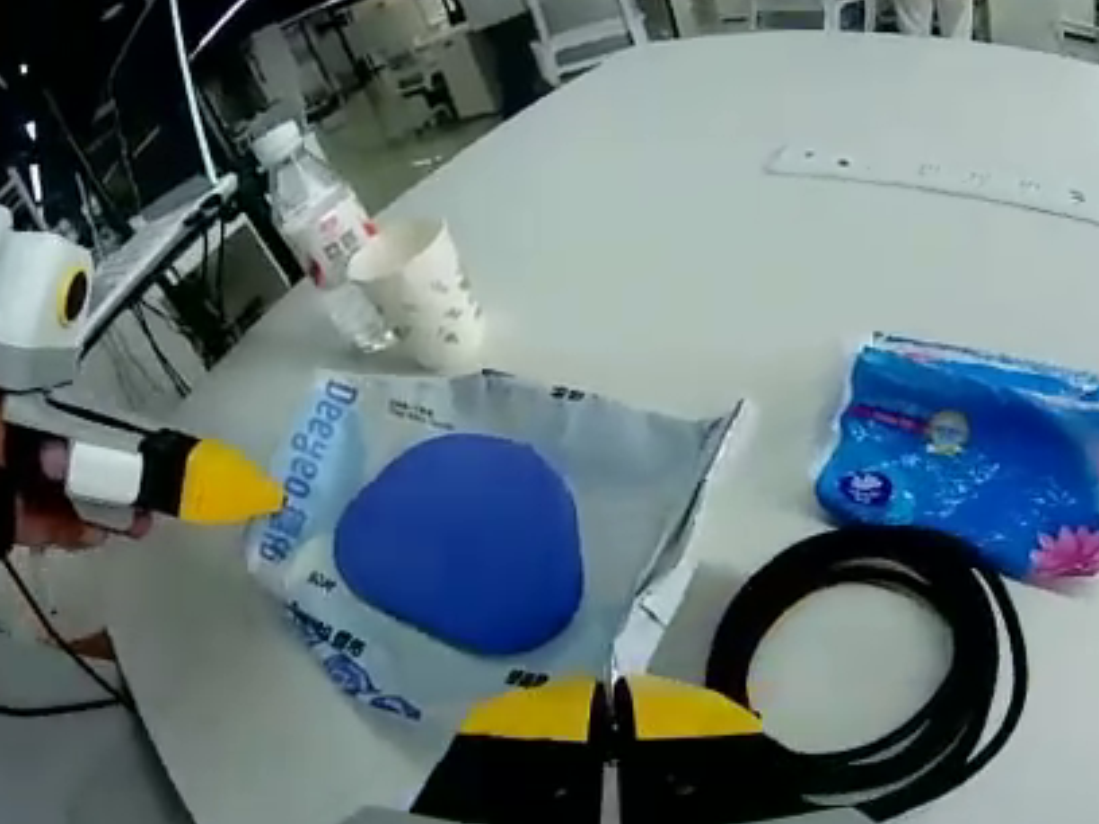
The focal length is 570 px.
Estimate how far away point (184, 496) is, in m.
0.179
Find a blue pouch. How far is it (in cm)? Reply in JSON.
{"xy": [1008, 453], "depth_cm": 18.4}
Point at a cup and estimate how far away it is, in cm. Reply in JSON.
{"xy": [410, 276], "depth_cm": 29.4}
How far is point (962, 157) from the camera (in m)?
0.363
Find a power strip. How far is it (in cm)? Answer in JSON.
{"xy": [798, 162], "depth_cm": 41.2}
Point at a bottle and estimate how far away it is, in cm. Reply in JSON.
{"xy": [327, 224], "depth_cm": 32.0}
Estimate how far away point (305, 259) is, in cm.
33.3
